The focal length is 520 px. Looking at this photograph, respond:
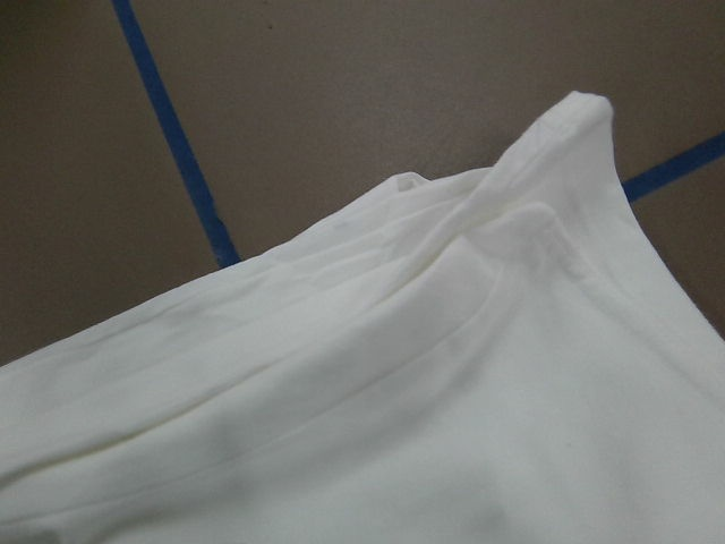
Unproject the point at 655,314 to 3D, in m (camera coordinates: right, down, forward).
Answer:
(0.115, 0.017, 0.207)

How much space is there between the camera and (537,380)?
8.06 inches

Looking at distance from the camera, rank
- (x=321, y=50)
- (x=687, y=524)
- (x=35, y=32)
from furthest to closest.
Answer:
(x=35, y=32), (x=321, y=50), (x=687, y=524)

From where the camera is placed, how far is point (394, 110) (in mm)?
271

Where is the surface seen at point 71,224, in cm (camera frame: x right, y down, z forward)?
(-15.2, -2.4, 27.2)

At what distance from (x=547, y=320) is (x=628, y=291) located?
3.4cm

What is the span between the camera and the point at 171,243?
25.8 centimetres

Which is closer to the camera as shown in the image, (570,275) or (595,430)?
(595,430)

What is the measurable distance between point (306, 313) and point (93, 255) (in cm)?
11.7

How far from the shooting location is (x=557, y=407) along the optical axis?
20.0 cm

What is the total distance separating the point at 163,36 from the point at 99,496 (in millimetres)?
259

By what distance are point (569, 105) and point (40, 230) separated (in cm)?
27.5

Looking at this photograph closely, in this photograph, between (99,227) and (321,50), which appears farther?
(321,50)

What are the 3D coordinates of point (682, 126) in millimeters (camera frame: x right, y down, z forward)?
(149, -67, 245)

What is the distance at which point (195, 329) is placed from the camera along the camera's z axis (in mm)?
236

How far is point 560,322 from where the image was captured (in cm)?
21.2

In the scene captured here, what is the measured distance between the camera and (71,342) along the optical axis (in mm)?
242

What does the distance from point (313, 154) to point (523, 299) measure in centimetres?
12.7

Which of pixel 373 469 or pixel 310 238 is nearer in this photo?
pixel 373 469

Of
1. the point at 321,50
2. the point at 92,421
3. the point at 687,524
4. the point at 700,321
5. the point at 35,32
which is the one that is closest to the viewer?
the point at 687,524

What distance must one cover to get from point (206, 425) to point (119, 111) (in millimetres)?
191

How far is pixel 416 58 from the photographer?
0.283m

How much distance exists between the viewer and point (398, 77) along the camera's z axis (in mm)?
280
